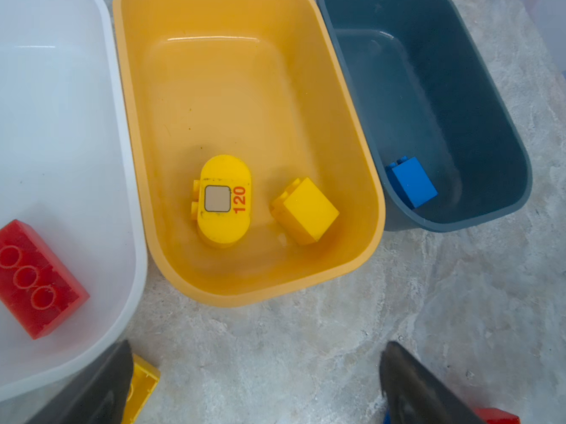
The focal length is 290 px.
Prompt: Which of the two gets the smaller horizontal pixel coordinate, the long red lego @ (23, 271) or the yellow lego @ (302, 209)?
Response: the long red lego

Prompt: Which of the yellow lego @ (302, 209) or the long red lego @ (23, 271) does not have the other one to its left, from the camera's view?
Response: the long red lego

